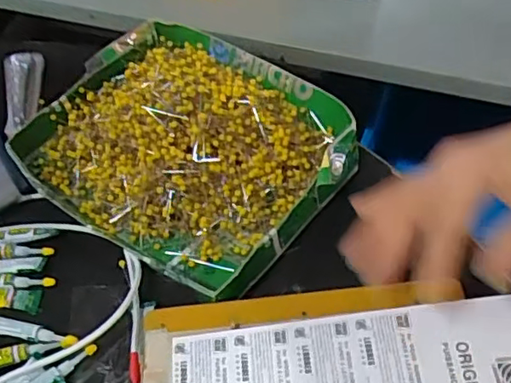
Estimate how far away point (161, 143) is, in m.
0.49
